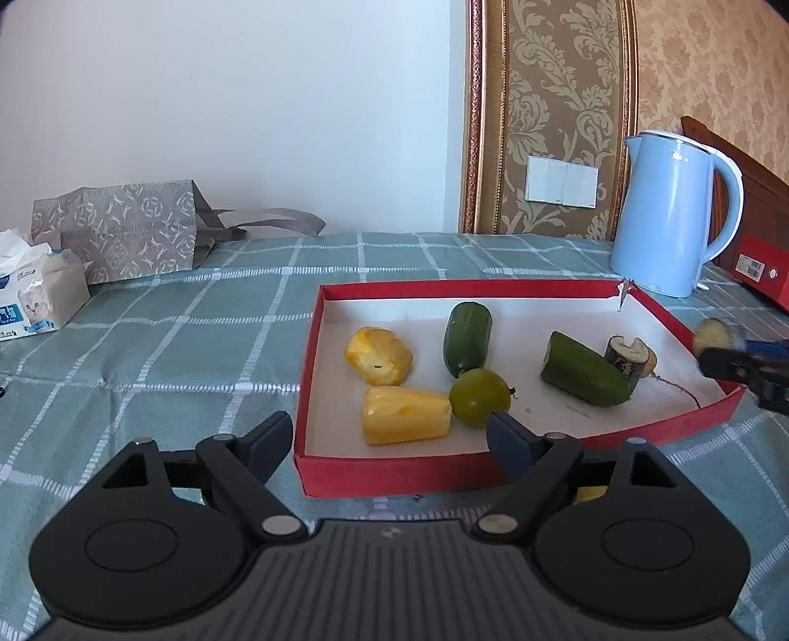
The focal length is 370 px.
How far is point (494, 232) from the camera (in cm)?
67.5
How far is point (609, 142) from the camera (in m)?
0.61
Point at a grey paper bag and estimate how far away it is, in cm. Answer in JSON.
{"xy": [124, 232], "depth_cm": 38.1}
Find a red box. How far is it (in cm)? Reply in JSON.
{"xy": [538, 305], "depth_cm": 33.4}
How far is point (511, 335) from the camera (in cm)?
30.2
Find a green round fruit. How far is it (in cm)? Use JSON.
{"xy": [481, 392], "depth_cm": 19.7}
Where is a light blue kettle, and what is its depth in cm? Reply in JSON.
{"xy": [661, 250], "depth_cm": 40.9}
